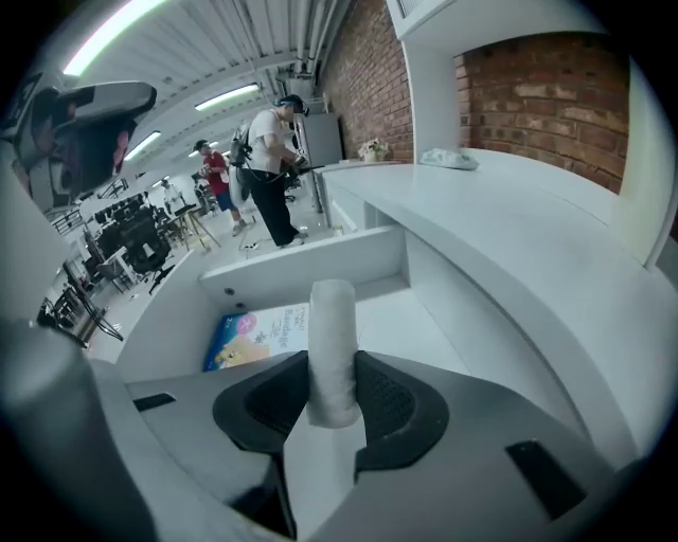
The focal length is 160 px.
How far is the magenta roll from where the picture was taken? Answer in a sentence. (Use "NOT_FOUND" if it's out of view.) NOT_FOUND
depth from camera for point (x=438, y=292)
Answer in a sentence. I'd estimate 15.8 cm.
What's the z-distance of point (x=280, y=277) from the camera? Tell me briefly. Maybe 19.9 cm.
